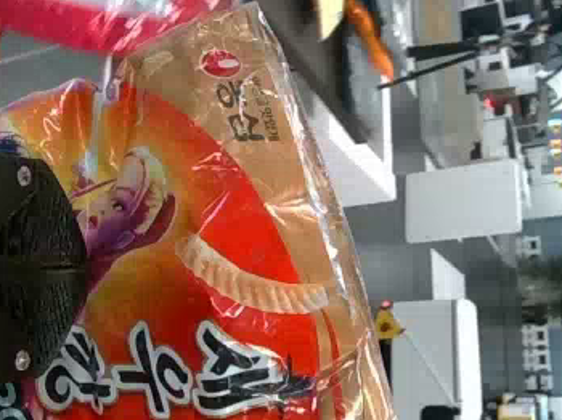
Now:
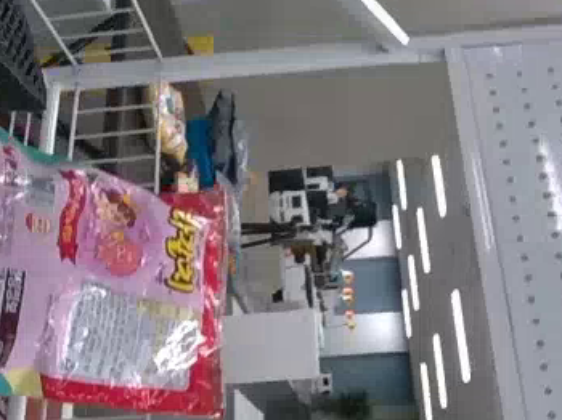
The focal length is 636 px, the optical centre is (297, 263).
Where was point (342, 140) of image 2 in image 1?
out of view
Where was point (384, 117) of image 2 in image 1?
out of view
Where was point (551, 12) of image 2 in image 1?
out of view
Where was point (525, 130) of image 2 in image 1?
out of view
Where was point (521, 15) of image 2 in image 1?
out of view
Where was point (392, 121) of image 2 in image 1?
out of view
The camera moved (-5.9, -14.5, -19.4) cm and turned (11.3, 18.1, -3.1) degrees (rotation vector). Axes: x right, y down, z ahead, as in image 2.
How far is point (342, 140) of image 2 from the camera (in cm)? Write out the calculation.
Same point in image 1: out of view, so can't triangulate
Depth ≈ 249.2 cm
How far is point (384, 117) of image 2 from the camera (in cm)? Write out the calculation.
Same point in image 1: out of view, so can't triangulate
Depth ≈ 236.2 cm
